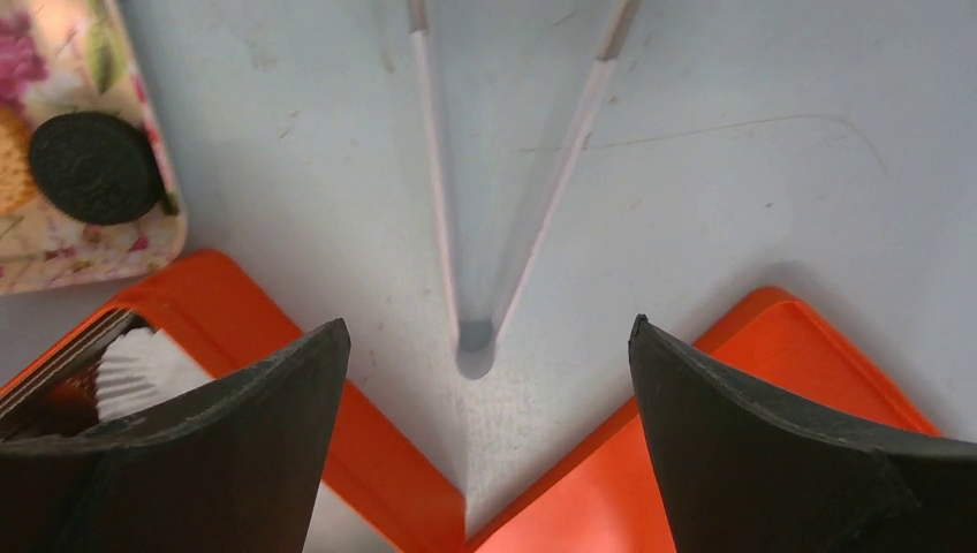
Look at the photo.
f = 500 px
After giving the photo a quarter turn to the left, is the gripper below or above the black cookie?
Answer:
Above.
If the black cookie gets towed away from the middle of the image, which side goes first, right or left?
Answer:
Left.
Cropping away the half of the image with the part of the floral tray seen at [69, 72], which half would be kept, left or right?
Answer:
Right.
